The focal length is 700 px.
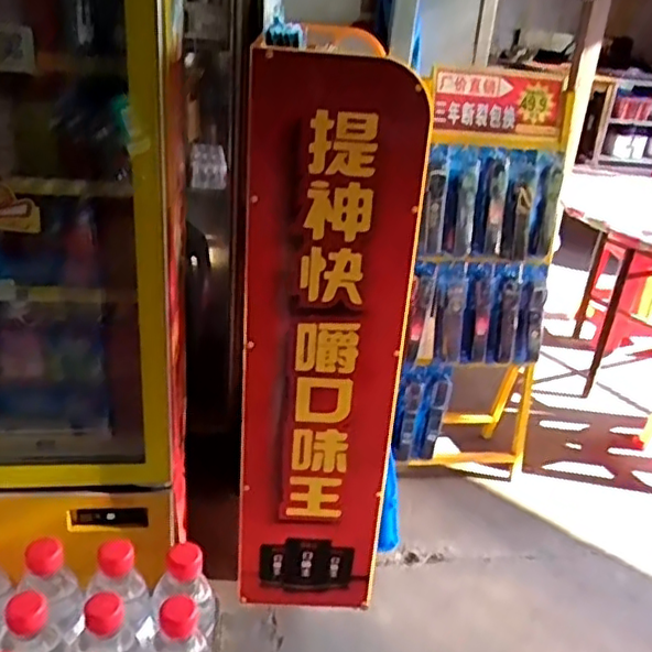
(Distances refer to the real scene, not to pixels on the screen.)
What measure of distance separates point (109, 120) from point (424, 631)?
6.069 feet

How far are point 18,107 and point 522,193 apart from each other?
1.990 metres

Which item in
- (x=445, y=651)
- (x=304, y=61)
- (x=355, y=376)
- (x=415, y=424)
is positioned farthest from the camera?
(x=415, y=424)

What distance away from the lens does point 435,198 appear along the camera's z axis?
94.80 inches

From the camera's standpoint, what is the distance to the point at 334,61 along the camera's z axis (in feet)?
3.842

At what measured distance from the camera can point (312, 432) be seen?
1440mm

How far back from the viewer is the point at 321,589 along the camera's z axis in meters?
1.657

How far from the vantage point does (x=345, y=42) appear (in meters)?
2.526

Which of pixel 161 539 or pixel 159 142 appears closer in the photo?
pixel 159 142

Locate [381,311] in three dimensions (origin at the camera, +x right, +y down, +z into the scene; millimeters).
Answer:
(105, -28, 1314)

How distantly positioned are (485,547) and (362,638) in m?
0.644

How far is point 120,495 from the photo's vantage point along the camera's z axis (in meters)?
1.557

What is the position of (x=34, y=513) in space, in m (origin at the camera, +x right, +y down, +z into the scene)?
(-0.648, 0.418, 1.553)

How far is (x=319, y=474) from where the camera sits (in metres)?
1.489

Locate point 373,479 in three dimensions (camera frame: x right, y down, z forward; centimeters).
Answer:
(10.4, 33.4, 151.9)

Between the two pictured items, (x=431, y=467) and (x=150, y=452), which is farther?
(x=431, y=467)

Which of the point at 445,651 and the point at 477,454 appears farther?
the point at 477,454

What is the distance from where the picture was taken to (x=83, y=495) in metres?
1.553

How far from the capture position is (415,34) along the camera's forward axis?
2169 mm

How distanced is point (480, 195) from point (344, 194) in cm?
146.0

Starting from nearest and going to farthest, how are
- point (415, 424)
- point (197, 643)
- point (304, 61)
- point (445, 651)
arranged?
1. point (197, 643)
2. point (304, 61)
3. point (445, 651)
4. point (415, 424)

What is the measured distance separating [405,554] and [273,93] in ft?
4.650

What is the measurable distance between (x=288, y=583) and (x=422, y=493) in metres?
0.832
